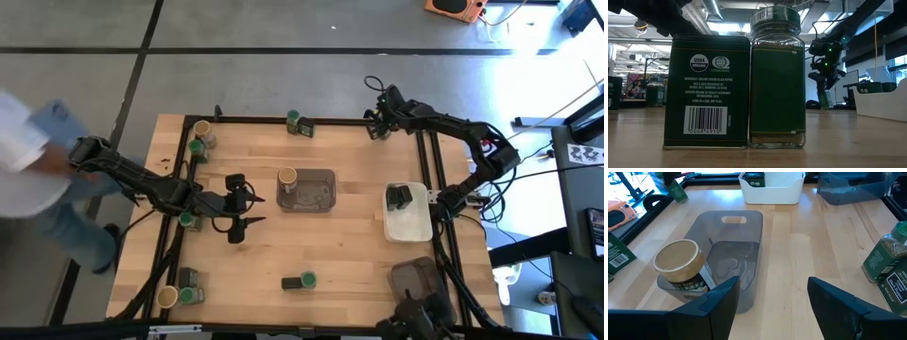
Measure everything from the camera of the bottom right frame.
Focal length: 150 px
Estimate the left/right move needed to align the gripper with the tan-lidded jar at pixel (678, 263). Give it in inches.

4.8 in left

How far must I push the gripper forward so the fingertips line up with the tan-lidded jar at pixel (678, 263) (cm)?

Approx. 9.6 cm

